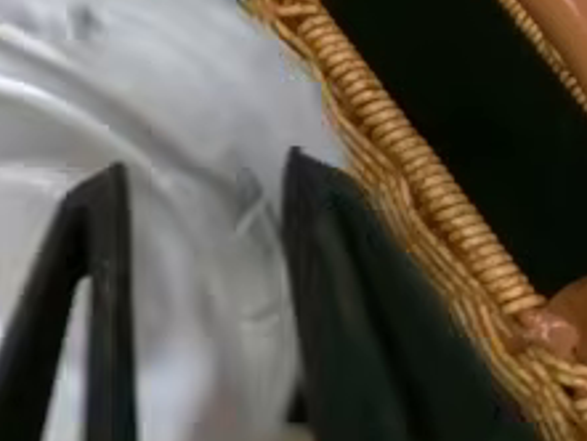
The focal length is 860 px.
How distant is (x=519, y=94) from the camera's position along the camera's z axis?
29.5 centimetres

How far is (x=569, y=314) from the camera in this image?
0.193m

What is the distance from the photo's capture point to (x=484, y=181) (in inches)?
11.14

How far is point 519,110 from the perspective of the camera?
11.54 inches

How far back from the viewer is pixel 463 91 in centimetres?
29.4

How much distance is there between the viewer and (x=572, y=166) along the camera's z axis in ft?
0.945

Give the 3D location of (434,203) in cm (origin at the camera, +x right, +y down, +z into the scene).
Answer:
(3.1, -0.4, 20.9)

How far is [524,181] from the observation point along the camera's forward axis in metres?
0.284

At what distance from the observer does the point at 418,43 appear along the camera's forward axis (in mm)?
298

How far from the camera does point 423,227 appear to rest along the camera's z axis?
216 millimetres
